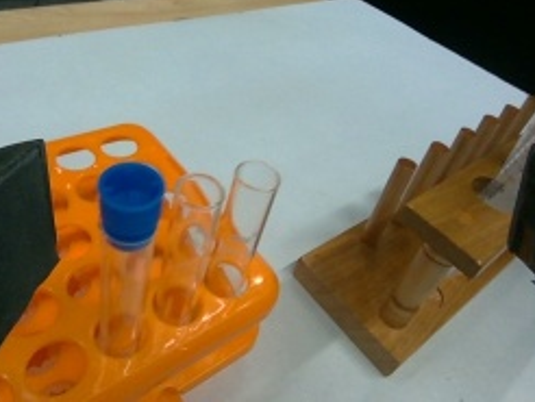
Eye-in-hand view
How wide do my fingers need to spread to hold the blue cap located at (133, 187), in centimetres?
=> approximately 1.4 cm
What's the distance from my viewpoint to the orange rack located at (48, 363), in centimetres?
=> approximately 15.2 cm
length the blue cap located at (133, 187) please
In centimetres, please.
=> approximately 2.2 cm
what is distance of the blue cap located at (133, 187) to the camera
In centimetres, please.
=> approximately 11.8 cm
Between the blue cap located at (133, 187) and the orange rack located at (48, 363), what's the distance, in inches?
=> approximately 3.1 in
